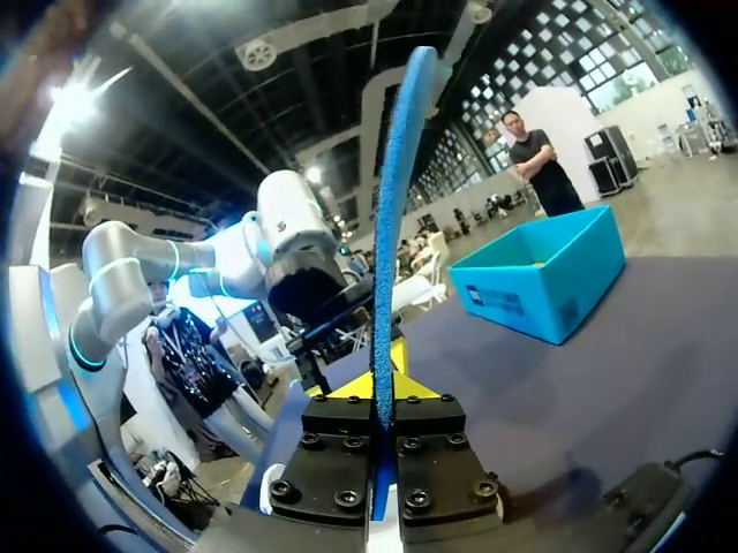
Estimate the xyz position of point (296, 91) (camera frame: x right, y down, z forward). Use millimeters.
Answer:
(-1863, -4050, 3681)

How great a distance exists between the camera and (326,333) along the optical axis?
0.277m

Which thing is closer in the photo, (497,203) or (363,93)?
(363,93)

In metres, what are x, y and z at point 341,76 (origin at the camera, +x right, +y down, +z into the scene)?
(-0.945, -4.514, 3.803)

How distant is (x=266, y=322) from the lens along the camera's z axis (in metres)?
4.345

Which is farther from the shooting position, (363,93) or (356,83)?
(363,93)

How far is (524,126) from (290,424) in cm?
254.9

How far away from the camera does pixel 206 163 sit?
393.1cm

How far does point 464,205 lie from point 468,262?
658.8 cm

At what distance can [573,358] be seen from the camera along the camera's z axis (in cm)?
26.8

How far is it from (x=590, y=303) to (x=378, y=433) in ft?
1.447

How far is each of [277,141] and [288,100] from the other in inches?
45.50

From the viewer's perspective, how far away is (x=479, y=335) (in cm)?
51.1

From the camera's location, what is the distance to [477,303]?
0.563 meters

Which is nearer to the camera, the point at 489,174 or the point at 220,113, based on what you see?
the point at 220,113

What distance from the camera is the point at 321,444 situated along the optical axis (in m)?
0.064

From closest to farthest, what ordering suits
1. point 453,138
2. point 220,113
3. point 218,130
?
point 220,113 < point 218,130 < point 453,138

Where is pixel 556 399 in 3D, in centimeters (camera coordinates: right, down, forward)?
(22.1, 15.0, 22.9)

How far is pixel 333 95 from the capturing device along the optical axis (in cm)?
421.8

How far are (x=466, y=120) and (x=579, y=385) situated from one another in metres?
7.781

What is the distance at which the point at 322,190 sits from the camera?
266.89 inches

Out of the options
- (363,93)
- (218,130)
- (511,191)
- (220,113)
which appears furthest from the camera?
(511,191)

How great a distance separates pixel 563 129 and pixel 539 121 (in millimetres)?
657
